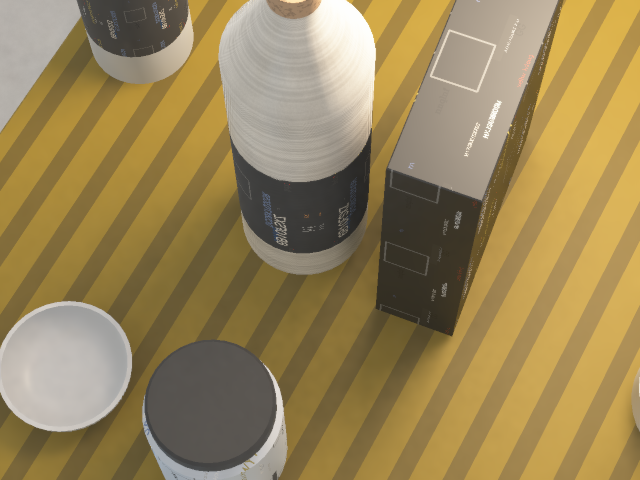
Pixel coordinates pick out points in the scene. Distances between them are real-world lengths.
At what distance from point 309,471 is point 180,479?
109 millimetres

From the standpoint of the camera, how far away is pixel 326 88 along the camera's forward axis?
0.811 m

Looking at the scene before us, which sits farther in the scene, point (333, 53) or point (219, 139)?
point (219, 139)

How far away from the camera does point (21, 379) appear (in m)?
1.002

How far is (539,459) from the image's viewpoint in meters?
0.986

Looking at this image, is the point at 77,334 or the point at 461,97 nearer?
the point at 461,97

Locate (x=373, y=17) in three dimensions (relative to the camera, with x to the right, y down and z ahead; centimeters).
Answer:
(4.0, -16.6, 111.3)

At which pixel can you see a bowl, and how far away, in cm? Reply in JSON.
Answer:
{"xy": [64, 366], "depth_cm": 100.9}

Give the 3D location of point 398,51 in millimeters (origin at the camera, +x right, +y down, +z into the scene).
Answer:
(58, -139, 1102)

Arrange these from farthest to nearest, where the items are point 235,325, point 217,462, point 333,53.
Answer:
point 235,325 > point 217,462 > point 333,53

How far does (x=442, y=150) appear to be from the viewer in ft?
2.687

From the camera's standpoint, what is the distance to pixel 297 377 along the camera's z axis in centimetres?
100.8

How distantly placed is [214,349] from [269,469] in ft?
0.294

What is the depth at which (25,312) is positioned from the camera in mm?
1028

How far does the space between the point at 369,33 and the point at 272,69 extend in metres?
0.069

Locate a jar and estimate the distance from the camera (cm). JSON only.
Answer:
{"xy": [215, 415], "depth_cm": 88.1}

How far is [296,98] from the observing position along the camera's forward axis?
0.811 m

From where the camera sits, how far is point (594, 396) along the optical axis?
1.001 meters

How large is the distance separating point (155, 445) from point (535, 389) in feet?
0.879
